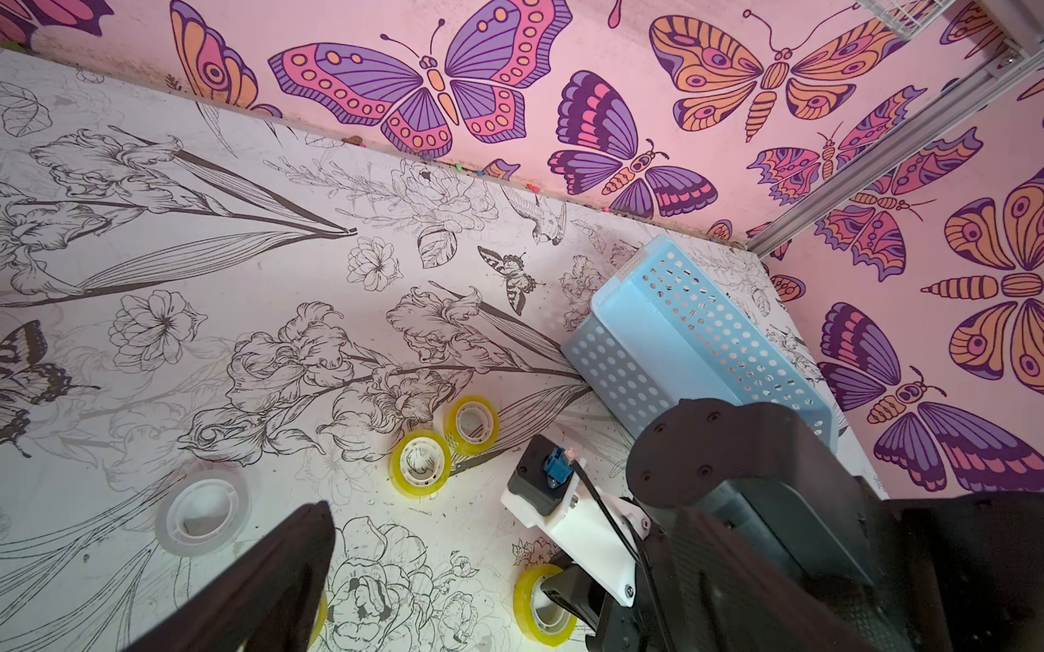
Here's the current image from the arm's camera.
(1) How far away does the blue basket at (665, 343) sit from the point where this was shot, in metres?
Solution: Roughly 0.50 m from the viewpoint.
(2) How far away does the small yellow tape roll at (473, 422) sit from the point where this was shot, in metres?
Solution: Roughly 0.34 m from the viewpoint.
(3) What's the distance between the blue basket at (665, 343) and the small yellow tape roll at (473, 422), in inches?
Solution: About 12 in.
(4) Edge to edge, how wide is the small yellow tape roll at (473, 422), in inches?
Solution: About 2 in.
